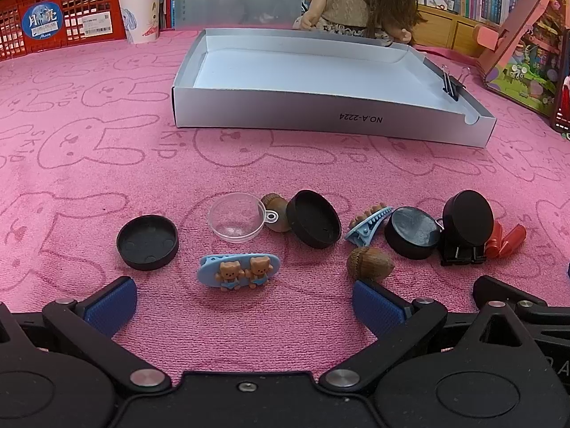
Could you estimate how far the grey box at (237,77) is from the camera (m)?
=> The camera is 0.351 m from the grey box at (237,77).
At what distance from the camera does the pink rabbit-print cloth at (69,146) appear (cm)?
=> Its depth is about 25.2 cm.
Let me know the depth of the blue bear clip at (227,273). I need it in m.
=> 0.150 m.
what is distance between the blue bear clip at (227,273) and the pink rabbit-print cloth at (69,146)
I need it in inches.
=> Roughly 7.6 in in a straight line.
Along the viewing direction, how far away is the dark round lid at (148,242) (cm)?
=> Somewhere near 17.3 cm.
